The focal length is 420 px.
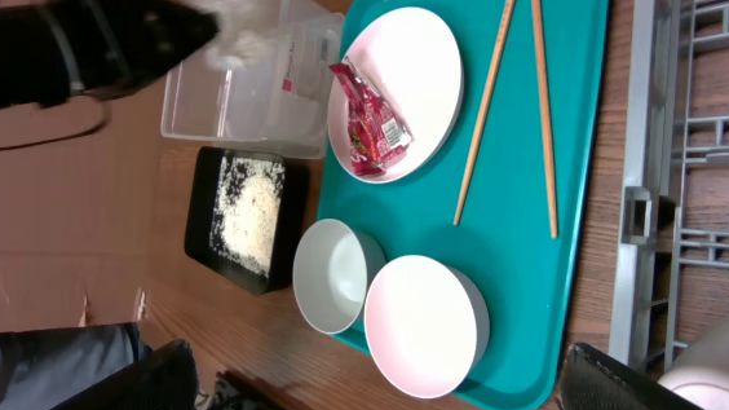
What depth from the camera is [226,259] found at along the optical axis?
0.694 metres

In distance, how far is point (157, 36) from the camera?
326 mm

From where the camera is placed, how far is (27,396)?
3.117 feet

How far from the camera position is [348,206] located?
49.9 centimetres

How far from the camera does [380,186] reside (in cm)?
46.4

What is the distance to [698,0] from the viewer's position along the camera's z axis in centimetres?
26.7

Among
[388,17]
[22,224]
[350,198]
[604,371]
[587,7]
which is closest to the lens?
[604,371]

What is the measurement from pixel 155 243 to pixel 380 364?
719 mm

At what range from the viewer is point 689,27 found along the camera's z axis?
0.264 m

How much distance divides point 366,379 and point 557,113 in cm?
32.6

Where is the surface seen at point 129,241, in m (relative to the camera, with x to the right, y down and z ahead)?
(-0.508, 0.079, 0.922)

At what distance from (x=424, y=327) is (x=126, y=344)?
1.000 metres

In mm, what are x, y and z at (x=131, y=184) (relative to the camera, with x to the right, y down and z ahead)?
(-503, -44, 919)

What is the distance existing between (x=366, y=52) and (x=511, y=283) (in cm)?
30.3

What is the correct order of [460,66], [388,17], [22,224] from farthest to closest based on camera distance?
1. [22,224]
2. [388,17]
3. [460,66]

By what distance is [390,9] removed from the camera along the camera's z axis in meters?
0.480

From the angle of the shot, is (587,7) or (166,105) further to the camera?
(166,105)

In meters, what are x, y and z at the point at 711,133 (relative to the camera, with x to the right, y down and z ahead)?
(0.225, -0.046, 0.263)

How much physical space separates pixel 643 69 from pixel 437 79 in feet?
0.730

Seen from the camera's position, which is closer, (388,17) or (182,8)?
(182,8)

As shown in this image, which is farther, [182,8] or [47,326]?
[47,326]

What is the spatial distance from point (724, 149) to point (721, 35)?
0.073 meters

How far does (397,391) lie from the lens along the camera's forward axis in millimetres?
418
